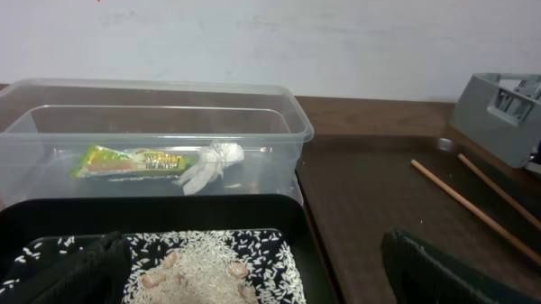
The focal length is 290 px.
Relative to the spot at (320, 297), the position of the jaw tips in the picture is higher.
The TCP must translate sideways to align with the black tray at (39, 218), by 194 mm left.
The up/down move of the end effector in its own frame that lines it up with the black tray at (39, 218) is 105 mm down.
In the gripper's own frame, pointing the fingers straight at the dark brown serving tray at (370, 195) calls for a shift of 144 mm right and 147 mm down.
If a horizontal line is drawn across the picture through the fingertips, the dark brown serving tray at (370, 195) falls above it.
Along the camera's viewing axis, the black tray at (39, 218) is 261 mm out.
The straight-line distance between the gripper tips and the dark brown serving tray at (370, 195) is 306 mm.
